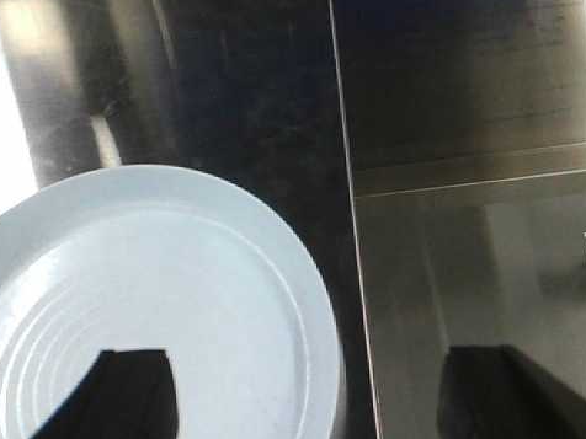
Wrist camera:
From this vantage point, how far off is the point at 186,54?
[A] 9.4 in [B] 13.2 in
[B]

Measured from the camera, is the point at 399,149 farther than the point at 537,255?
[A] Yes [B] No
[B]

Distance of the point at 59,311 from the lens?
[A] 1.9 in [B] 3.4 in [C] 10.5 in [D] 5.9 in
[C]

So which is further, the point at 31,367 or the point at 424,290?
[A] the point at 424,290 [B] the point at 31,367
[A]

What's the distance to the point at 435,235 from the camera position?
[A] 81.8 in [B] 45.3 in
[B]

